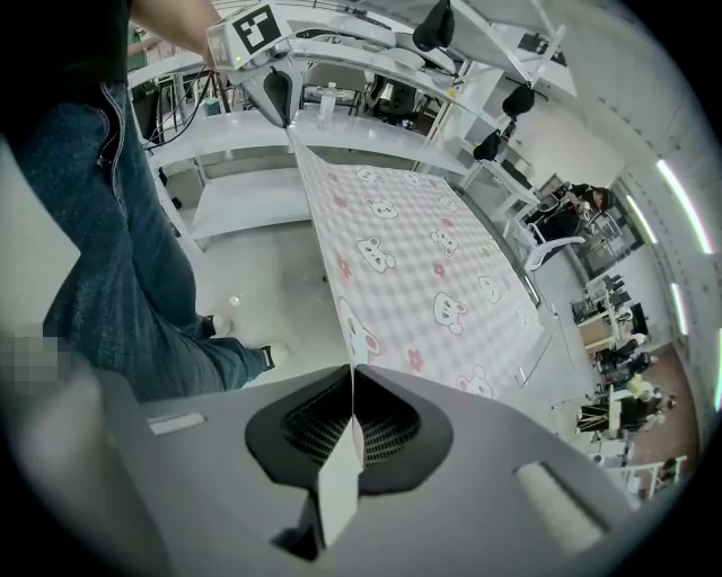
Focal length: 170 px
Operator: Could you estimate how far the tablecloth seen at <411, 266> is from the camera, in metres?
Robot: Depth: 0.316m.
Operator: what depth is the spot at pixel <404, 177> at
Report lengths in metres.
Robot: About 0.521m from the camera.
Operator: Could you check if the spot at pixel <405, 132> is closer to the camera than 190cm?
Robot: Yes
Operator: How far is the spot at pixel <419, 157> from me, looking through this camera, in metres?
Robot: Depth: 0.841m.
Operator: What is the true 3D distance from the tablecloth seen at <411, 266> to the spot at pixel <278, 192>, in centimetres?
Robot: Roughly 112.0cm in a straight line.
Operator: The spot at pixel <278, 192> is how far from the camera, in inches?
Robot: It's roughly 40.1in from the lens.
